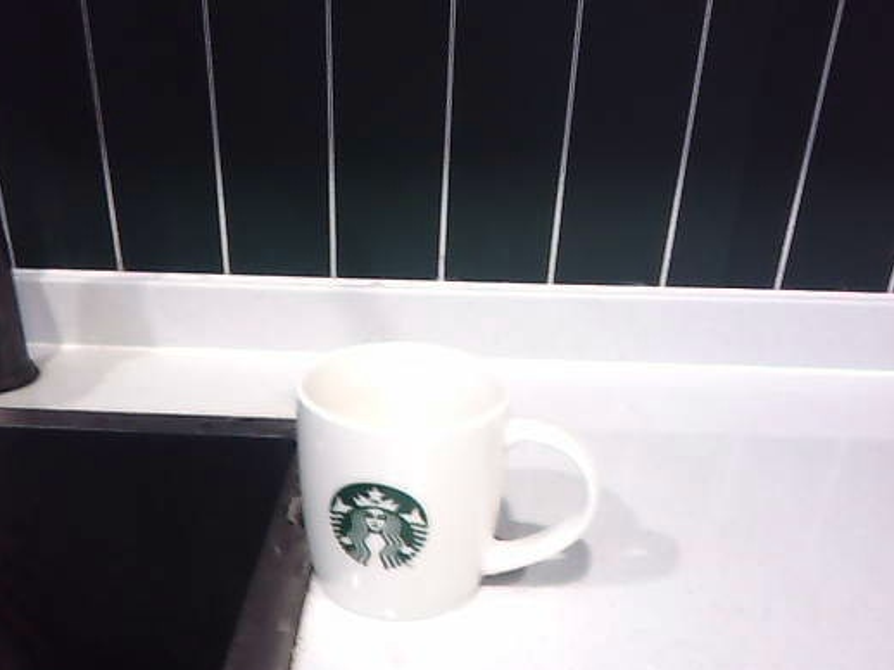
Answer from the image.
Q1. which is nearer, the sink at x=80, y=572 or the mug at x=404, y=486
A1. the mug

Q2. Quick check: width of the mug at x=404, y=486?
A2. 4.5 in

